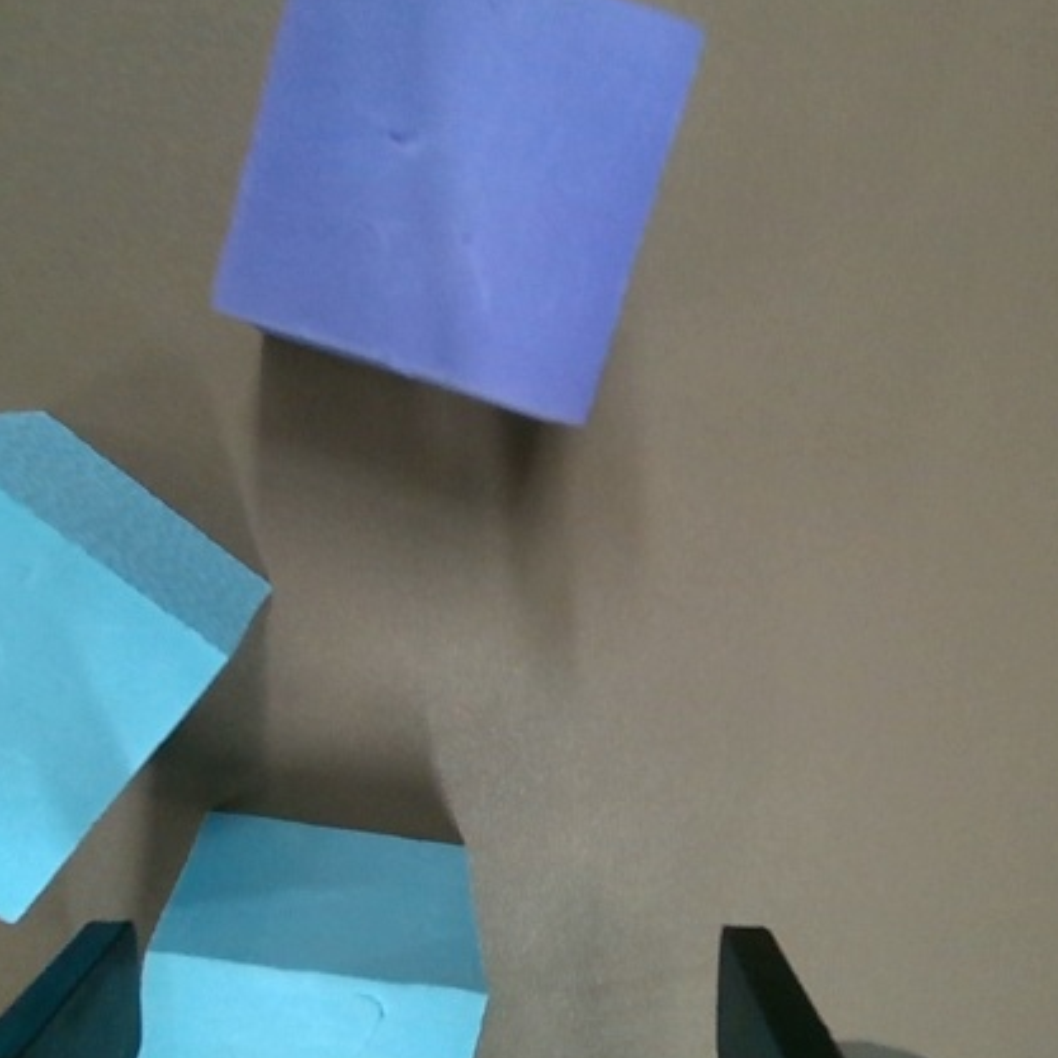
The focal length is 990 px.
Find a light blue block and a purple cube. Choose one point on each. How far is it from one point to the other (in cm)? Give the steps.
Light blue block: pixel (6, 622), depth ~ 15.4 cm
Purple cube: pixel (457, 156), depth ~ 14.5 cm
Gap in the image plane ~ 9.9 cm
Depth gap = 15.4 - 14.5 = 0.9 cm
Total distance = sqrt(gap in the image plane**2 + depth gap**2) = sqrt(9.9**2 + 0.9**2) = 9.9 cm
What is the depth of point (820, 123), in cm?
20.6
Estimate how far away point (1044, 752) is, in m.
0.244
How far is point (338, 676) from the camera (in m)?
0.222
